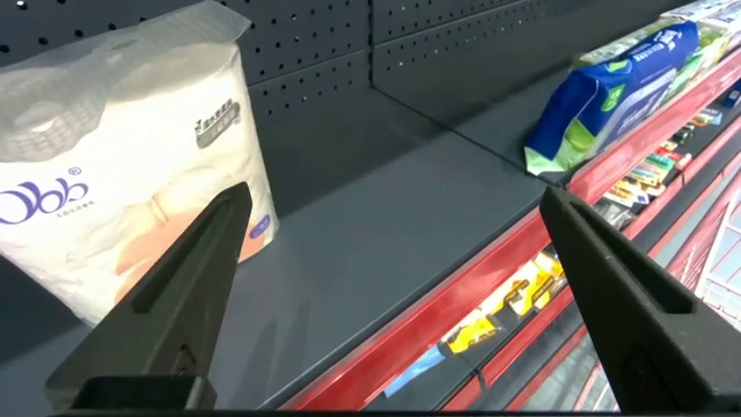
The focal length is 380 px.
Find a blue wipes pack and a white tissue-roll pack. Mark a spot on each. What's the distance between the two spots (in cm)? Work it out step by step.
Blue wipes pack: at (620, 99), depth ≈ 32.6 cm
White tissue-roll pack: at (117, 174), depth ≈ 20.7 cm
Difference in the image plane ≈ 36.0 cm
Depth difference = 32.6 - 20.7 = 11.9 cm
Straight-line distance = sqrt(difference in the image plane^2 + depth difference^2) = sqrt(36.0^2 + 11.9^2) = 37.9 cm
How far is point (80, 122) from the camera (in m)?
0.19
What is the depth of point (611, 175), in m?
0.41
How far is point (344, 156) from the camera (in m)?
0.42
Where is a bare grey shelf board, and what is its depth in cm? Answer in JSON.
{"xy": [382, 197], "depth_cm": 36.8}
